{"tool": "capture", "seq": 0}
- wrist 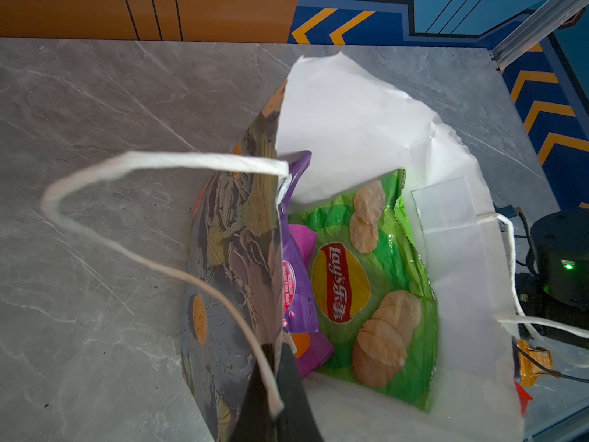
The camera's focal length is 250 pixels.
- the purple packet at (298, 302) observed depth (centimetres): 17
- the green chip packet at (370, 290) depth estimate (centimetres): 25
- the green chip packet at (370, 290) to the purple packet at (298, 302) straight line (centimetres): 11
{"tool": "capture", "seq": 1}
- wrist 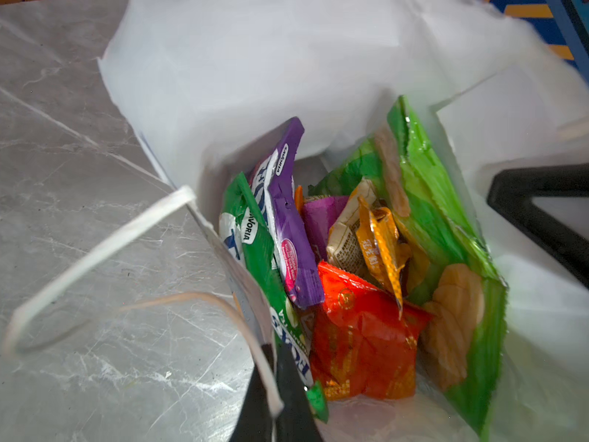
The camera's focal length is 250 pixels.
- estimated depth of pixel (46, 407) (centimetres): 26
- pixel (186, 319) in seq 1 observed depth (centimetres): 31
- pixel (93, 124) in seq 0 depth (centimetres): 34
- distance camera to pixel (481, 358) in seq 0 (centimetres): 17
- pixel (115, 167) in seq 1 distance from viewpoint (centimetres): 31
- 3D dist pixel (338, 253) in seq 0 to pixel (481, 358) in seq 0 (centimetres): 14
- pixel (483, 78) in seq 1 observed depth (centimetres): 12
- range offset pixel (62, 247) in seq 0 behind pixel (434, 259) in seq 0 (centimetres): 9
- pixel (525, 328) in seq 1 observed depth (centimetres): 15
